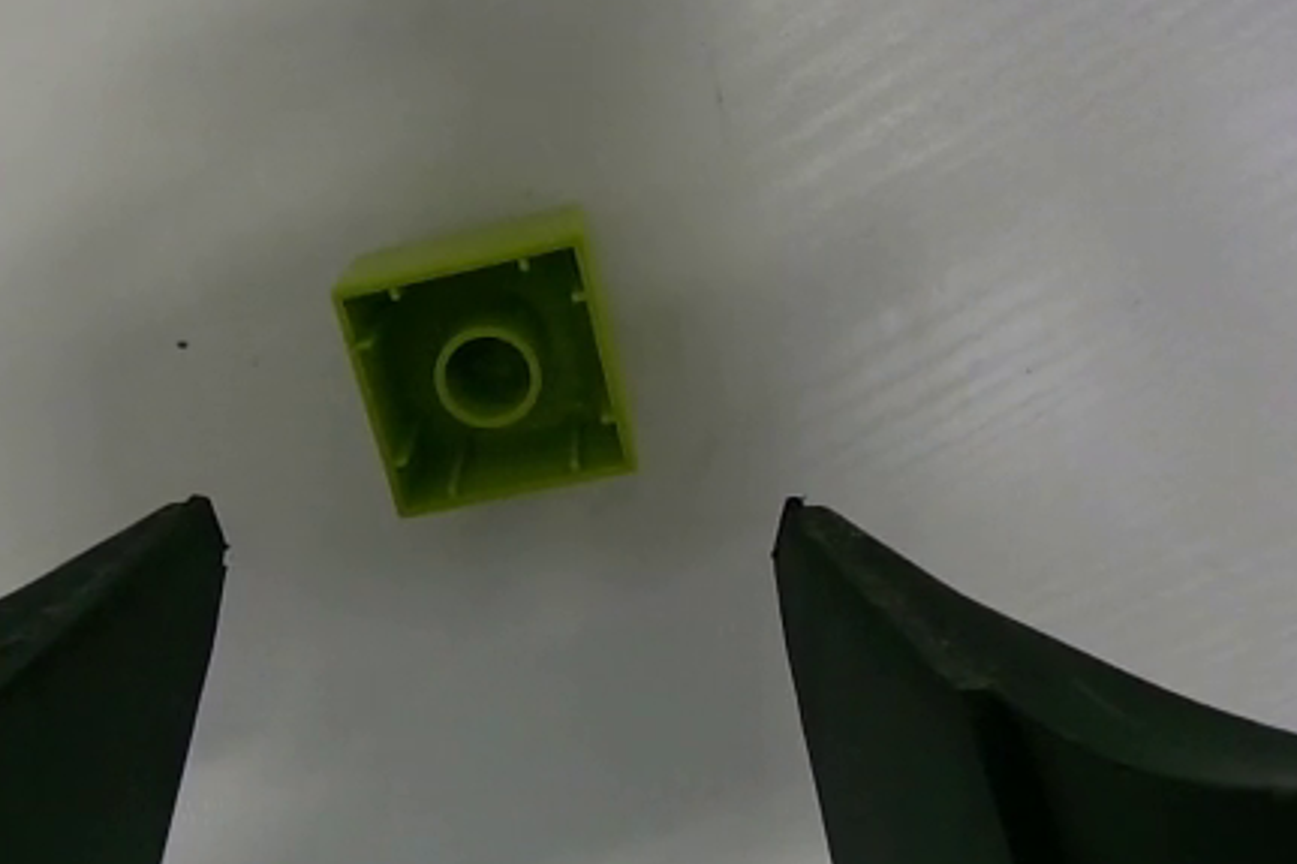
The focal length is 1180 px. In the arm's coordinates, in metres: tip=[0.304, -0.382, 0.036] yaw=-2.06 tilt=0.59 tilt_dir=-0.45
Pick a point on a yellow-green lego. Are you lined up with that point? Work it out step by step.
Yellow-green lego: pixel (482, 374)
Where the gripper would land: (496, 512)
Gap right in the picture ~ -0.002 m
Gap up in the picture ~ 0.016 m
Picture right, in the arm's axes = (cos(yaw), sin(yaw)) = (cos(-2.06), sin(-2.06)) = (-0.470, -0.883)
Picture up, in the arm's axes = (-sin(yaw), cos(yaw)) = (0.883, -0.470)
Move = gap right * picture right + gap up * picture up = -0.002 * (-0.470, -0.883) + 0.016 * (0.883, -0.470) = (0.015, -0.006) m
New position = tip + move = (0.304, -0.382) + (0.015, -0.006) = (0.319, -0.388) m
Length of the move = sqrt(0.015**2 + (-0.006)**2) = 0.016 m
Lined up (within 0.02 m)? 0.016 < 0.02, so yes
